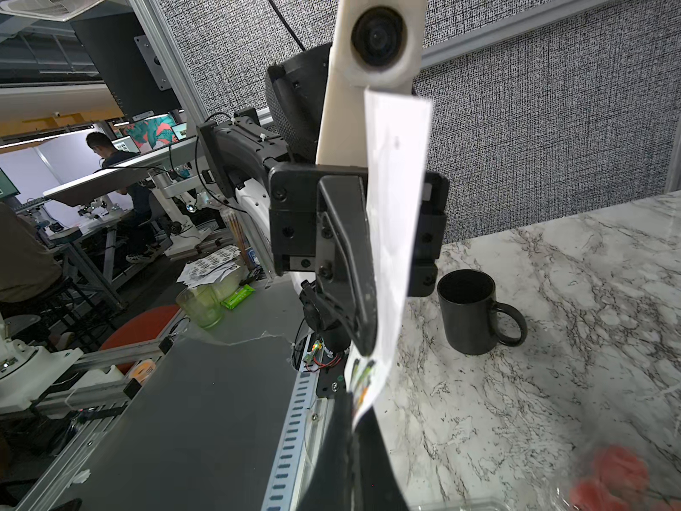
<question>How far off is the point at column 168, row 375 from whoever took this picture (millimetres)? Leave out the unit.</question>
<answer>675</answer>
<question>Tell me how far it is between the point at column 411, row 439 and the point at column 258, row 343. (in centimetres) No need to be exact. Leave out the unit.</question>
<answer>40</answer>
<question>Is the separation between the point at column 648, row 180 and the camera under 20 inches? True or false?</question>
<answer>false</answer>
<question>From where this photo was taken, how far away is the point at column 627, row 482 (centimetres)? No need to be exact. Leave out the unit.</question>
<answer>25</answer>
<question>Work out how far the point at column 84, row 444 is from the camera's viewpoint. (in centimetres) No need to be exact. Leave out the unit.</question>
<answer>58</answer>
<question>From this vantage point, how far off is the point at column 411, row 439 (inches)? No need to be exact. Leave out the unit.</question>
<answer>15</answer>
